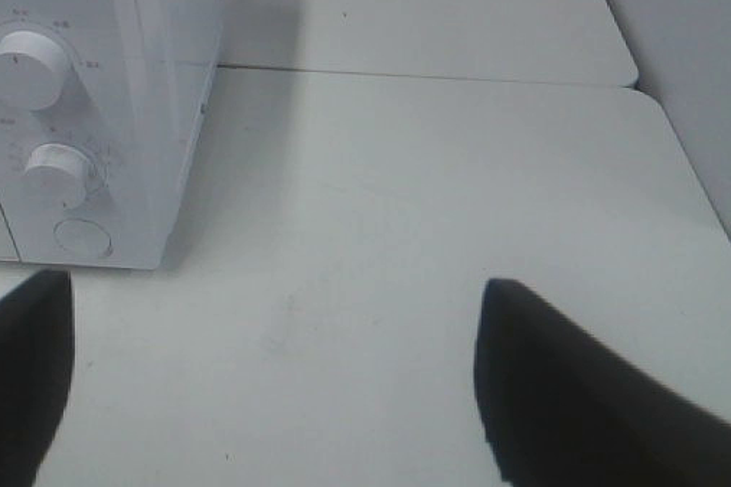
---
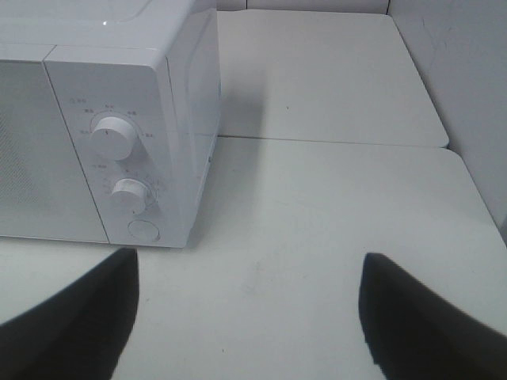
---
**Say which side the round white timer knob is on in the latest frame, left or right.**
left

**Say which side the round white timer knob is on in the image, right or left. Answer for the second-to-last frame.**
left

